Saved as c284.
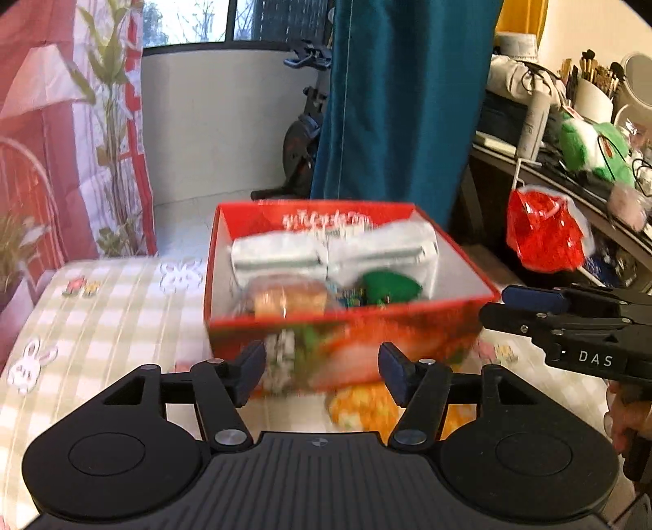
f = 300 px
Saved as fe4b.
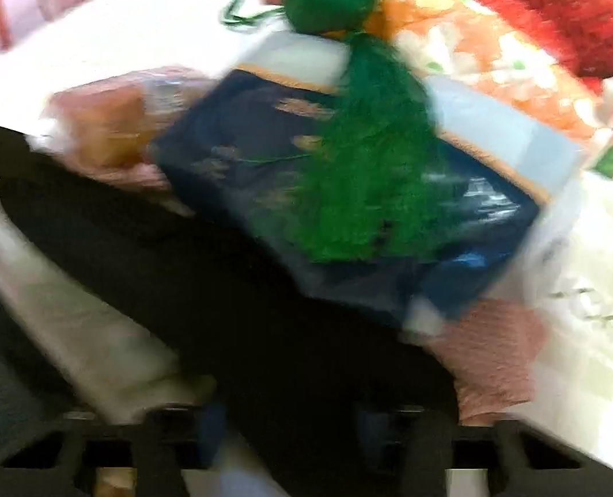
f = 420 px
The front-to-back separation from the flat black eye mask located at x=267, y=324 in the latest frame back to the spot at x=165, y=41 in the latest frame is 23 centimetres.
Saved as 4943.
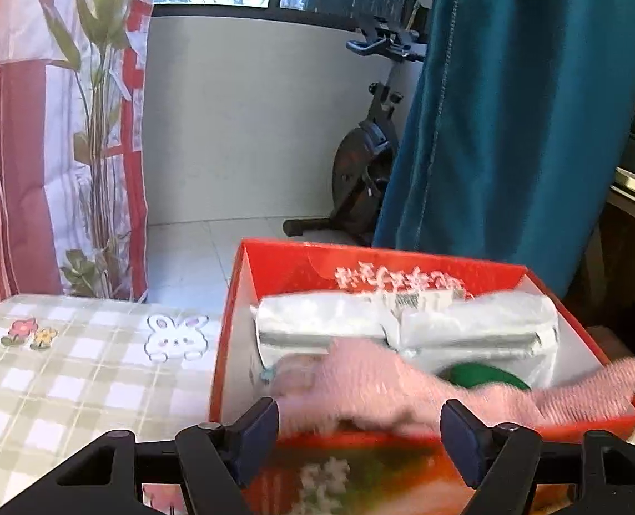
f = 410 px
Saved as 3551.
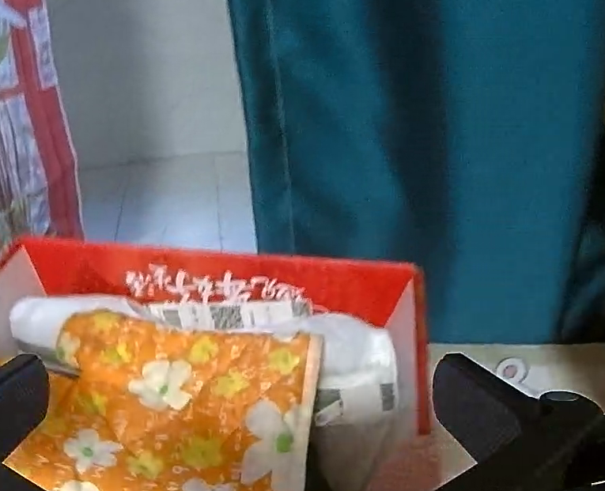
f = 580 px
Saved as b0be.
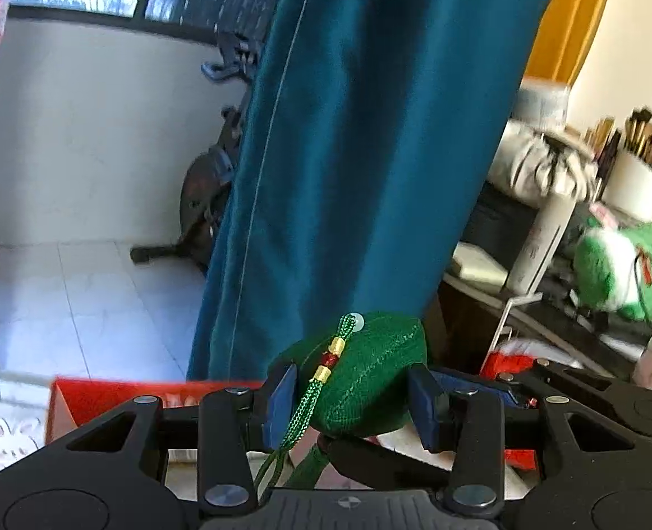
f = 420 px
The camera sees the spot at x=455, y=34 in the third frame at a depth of 38 centimetres.
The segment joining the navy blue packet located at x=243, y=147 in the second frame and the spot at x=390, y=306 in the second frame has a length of 8 centimetres.
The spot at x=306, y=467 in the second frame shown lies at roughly 13 centimetres from the camera.
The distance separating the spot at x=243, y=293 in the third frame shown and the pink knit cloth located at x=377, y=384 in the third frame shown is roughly 17 centimetres.
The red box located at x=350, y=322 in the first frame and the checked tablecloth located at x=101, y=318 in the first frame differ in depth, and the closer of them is the red box.
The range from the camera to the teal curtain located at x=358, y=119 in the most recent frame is 40 centimetres.
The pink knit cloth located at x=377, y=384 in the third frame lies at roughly 20 centimetres from the camera.
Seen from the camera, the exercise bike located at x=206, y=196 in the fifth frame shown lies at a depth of 164 centimetres.
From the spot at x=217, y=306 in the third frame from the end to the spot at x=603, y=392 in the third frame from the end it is 130 centimetres.
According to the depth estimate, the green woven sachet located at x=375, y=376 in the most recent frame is 14 centimetres from the camera.
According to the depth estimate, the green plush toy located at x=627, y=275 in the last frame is 47 centimetres from the camera.
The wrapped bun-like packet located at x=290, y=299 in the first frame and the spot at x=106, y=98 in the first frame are 71 centimetres apart.
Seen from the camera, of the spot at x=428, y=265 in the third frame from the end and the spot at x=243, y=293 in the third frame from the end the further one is the spot at x=428, y=265 in the third frame from the end.
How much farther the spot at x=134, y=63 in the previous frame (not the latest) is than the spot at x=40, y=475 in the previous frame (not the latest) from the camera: 167 centimetres.
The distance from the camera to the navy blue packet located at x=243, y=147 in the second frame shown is 16 centimetres.
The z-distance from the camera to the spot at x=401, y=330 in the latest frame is 16 centimetres.
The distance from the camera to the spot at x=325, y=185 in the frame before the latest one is 48 centimetres.
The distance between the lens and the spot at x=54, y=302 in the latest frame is 135 centimetres.
